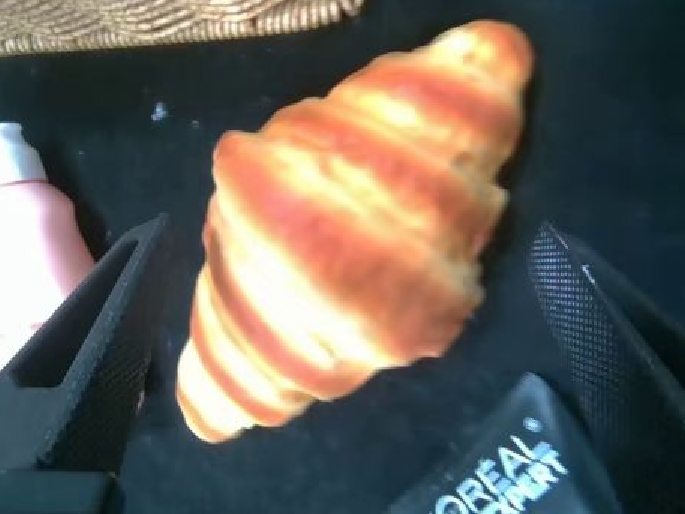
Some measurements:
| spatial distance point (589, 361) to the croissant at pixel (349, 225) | 0.058 meters |
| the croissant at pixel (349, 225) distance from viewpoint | 0.112 meters |
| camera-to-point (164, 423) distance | 0.193 meters |
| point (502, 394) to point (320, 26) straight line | 0.129 meters |
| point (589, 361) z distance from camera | 0.102 meters |
